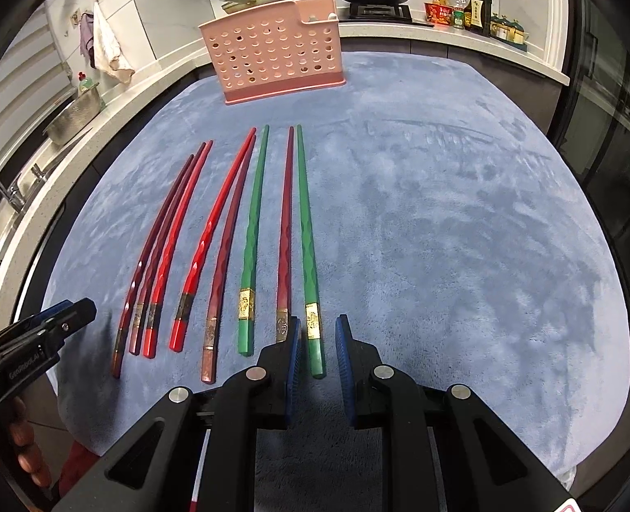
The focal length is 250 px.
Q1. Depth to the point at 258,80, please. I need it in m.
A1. 0.294 m.

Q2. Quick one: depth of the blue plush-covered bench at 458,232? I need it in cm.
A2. 15.2 cm.

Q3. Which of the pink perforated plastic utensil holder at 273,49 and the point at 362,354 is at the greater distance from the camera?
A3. The pink perforated plastic utensil holder at 273,49.

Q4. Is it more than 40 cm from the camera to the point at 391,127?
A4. No.

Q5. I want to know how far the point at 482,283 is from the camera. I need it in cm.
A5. 13.1 cm.

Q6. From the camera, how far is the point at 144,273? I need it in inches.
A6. 7.0 in.

